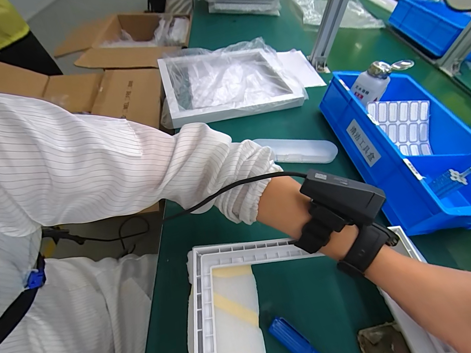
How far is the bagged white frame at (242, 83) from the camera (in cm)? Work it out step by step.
Opposite edges: (161, 122), (308, 96)
Physical size: about 41.0 cm
Size in pixels = sqrt((308 - 161)^2 + (122 - 96)^2) = 149 px
Focal length: about 220 px
Distance = focal length * physical size / size in pixels = 220 * 41.0 / 149 = 60.5 cm
